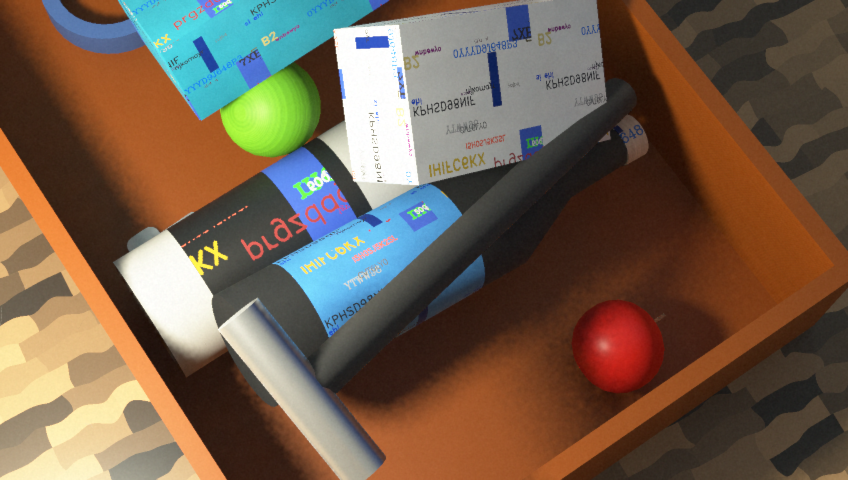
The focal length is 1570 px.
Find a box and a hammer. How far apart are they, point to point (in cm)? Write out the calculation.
Box: pixel (466, 87), depth ≈ 92.2 cm
Hammer: pixel (401, 300), depth ≈ 87.1 cm
Difference in the image plane ≈ 12.9 cm
Depth difference = 92.2 − 87.1 = 5.1 cm
Straight-line distance = √(difference in the image plane² + depth difference²) = √(12.9² + 5.1²) = 13.9 cm
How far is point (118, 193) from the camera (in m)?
1.09
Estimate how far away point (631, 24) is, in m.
1.02
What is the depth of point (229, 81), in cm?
97.9
